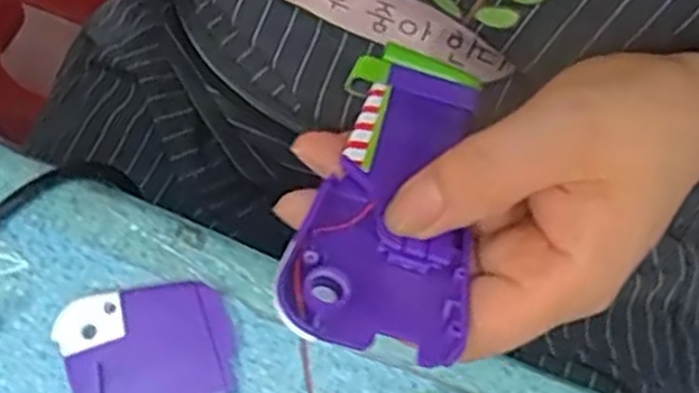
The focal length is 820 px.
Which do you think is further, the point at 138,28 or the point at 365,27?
the point at 138,28

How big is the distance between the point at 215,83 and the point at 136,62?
0.074 m

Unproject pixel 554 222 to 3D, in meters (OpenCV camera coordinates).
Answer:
(0.058, 0.007, 0.233)

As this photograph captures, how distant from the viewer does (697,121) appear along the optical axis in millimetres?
238

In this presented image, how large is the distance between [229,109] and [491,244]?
0.227 metres

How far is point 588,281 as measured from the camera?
230 millimetres

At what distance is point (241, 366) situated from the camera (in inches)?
12.18

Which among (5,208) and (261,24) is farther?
(261,24)

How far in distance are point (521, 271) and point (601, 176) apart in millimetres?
35

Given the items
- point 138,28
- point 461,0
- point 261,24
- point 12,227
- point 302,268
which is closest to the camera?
point 302,268

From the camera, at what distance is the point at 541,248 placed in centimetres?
23.2

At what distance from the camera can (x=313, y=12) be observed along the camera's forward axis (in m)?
0.348

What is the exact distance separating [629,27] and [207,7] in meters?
0.200

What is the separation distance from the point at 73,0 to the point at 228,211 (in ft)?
1.496

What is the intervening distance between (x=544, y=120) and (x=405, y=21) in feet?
0.401

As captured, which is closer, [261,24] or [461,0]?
[461,0]

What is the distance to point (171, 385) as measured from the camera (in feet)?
0.987

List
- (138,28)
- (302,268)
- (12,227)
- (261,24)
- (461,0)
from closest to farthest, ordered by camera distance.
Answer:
(302,268) → (461,0) → (12,227) → (261,24) → (138,28)

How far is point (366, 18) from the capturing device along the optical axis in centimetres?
34.1

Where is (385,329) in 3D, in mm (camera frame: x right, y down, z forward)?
(10, 36, 226)

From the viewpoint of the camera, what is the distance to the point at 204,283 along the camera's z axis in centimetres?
31.9

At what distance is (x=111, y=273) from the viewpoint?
0.317 meters

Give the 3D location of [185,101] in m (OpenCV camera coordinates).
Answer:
(-0.097, -0.056, 0.477)
